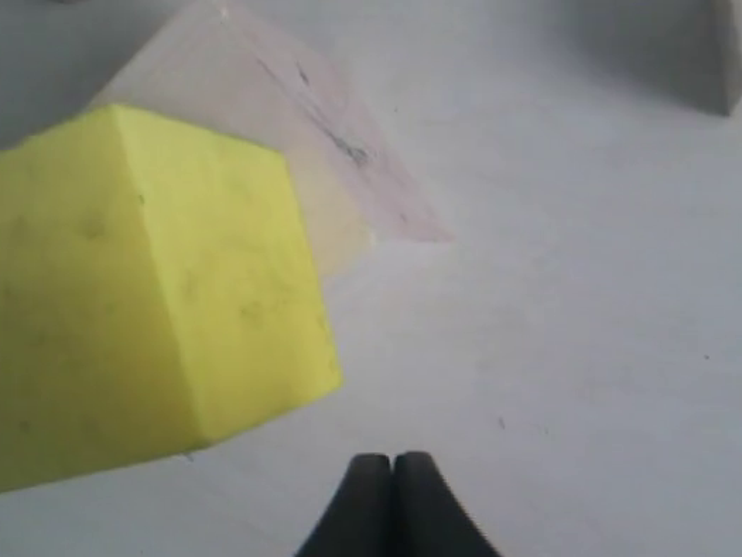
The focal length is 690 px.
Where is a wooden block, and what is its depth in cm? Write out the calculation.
Position in the image: (129, 314)
Opposite edges: (75, 120), (153, 458)
Apparent span = √((153 − 75)² + (458 − 120)²) = 347 px
Actual span ≈ 6.0 cm
Depth = focal length × actual span ÷ apparent span = 690 × 6.0 ÷ 347 = 11.9 cm
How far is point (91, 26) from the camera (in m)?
0.288
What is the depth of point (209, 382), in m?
0.123
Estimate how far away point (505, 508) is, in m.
0.243
